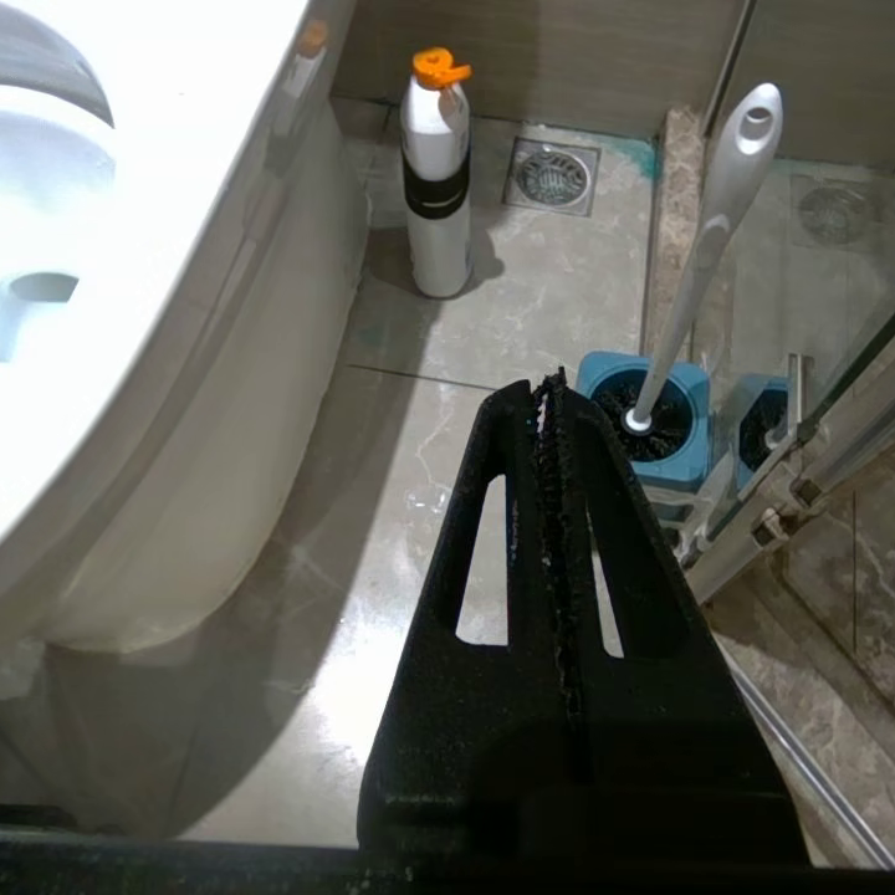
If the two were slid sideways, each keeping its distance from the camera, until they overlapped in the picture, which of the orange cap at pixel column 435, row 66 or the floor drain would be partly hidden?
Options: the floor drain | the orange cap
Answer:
the floor drain
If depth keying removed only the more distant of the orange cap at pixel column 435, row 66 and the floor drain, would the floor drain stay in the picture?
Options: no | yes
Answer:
no
